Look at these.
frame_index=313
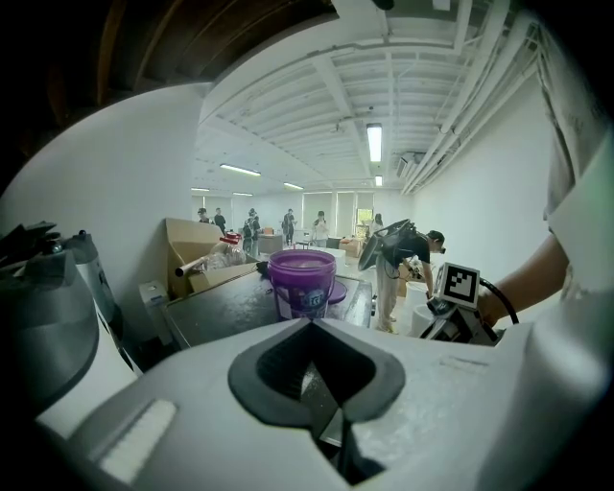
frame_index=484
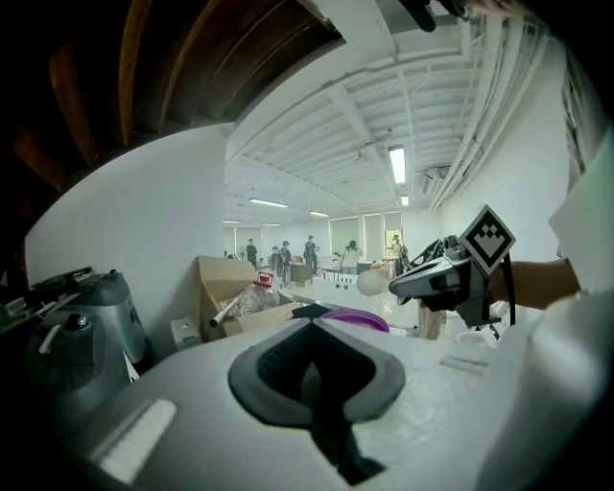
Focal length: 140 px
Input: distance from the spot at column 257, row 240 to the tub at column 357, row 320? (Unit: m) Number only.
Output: 4.76
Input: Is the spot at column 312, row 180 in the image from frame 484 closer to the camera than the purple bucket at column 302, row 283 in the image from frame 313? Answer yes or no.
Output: No
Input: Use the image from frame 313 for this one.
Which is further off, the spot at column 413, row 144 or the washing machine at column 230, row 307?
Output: spot at column 413, row 144
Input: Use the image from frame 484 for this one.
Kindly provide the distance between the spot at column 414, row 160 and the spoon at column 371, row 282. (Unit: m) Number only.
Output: 2.88
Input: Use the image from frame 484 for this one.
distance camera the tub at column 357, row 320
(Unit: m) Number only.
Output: 0.35
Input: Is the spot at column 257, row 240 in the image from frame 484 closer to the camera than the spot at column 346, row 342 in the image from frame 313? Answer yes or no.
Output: No
